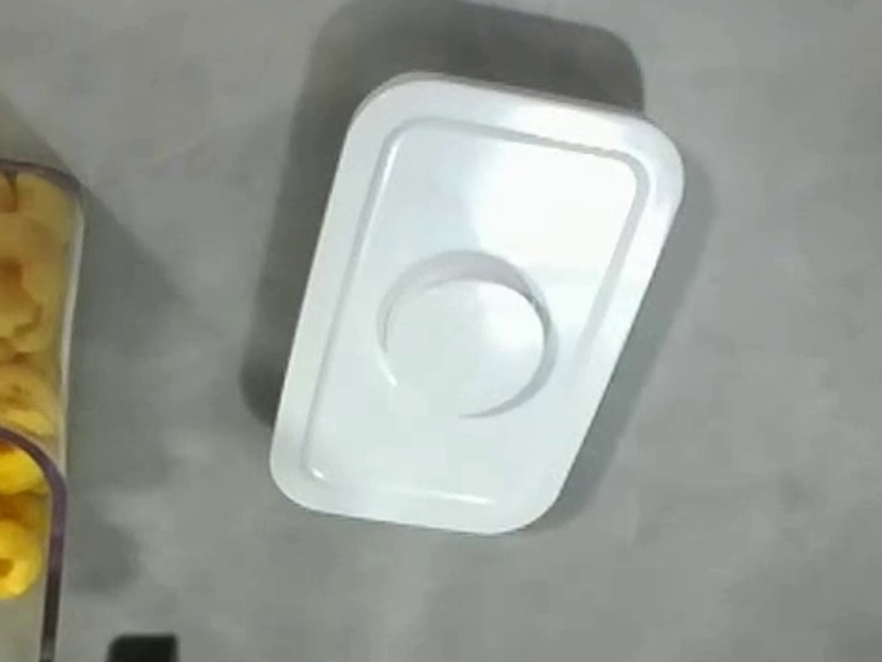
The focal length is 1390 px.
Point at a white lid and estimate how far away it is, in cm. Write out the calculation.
Location: (504, 187)
Opposite edges: (312, 270), (617, 350)
Size in pixels = sqrt((617 - 312)^2 + (350 - 270)^2) = 315 px
Real size: about 10.6 cm
Distance = focal length * real size / size in pixels = 1390 * 10.6 / 315 = 46.8 cm
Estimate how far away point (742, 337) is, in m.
0.494
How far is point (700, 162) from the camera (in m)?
0.452
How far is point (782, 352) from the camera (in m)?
0.500
